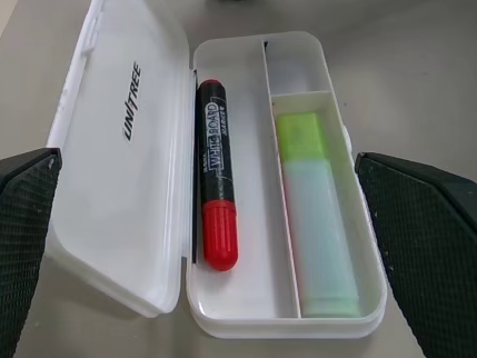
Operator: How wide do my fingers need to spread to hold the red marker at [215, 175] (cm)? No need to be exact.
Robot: 2 cm
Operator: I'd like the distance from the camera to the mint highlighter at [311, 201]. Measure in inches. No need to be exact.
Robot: 9 in
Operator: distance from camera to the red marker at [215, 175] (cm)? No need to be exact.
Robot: 22 cm
